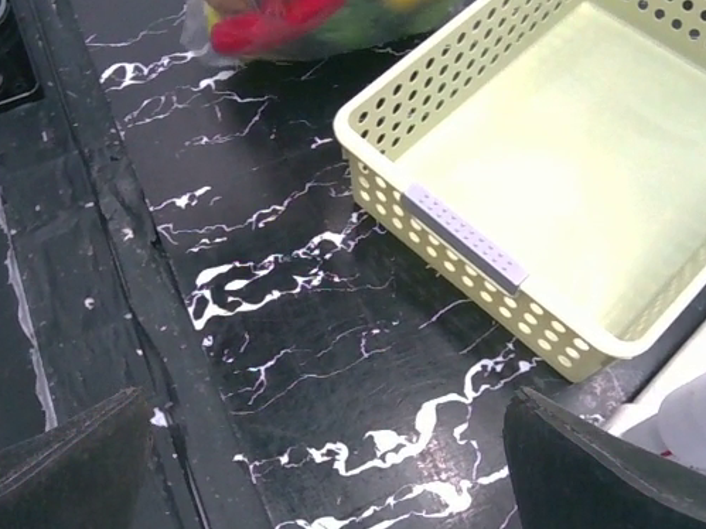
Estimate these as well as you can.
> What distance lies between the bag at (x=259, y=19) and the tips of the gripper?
32.5 centimeters
